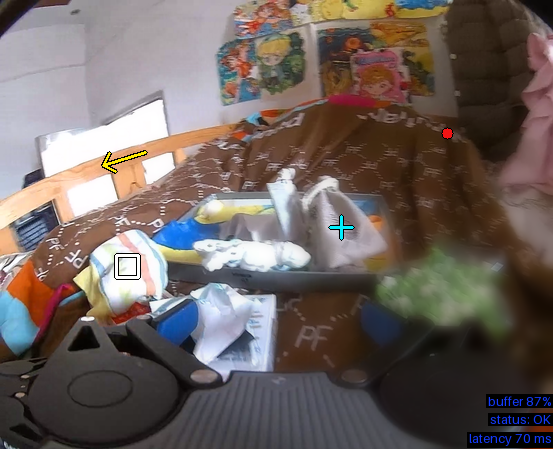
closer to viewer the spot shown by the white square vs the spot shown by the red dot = spot shown by the white square
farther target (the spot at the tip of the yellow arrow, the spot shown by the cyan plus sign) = spot at the tip of the yellow arrow
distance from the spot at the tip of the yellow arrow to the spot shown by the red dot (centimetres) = 93.6
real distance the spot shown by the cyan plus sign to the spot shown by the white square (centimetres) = 23.2
